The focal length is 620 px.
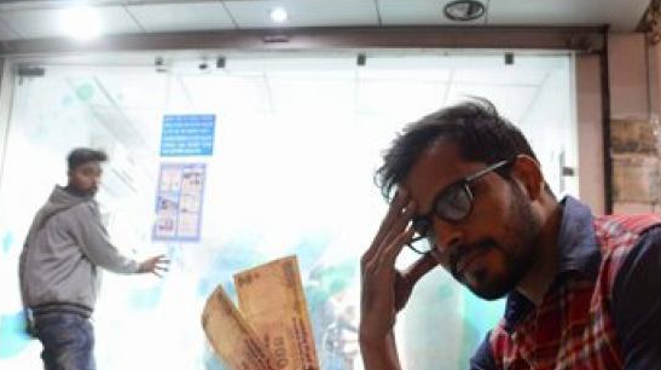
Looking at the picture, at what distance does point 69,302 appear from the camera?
3.40 metres

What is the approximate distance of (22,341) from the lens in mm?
4452

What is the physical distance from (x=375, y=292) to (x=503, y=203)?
335mm

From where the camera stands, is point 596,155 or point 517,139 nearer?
point 517,139

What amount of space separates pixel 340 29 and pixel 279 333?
10.9ft

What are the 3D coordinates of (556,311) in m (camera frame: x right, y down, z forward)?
(0.43, 0.24, 1.22)

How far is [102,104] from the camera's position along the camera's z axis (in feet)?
16.9

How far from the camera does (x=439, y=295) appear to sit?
443 centimetres

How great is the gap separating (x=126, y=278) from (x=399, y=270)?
12.2 feet

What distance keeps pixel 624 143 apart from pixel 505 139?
8.41 ft

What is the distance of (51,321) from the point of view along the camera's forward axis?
3.36 metres

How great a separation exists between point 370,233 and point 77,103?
2.64 meters

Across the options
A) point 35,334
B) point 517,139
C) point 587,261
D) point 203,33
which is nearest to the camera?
point 587,261

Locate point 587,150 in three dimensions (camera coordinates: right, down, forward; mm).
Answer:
(1463, -194, 3683)

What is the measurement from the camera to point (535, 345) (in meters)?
1.25

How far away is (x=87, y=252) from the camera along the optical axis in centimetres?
358

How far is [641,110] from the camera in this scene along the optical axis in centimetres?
367

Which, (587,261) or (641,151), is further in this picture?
(641,151)

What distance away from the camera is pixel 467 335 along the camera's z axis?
4.32 meters

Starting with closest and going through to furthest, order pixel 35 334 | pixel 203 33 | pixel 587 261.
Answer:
pixel 587 261
pixel 35 334
pixel 203 33

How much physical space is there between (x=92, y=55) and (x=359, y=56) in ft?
5.92

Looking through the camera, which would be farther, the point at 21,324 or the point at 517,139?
the point at 21,324

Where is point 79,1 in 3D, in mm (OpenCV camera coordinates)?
(-1532, -1116, 3708)
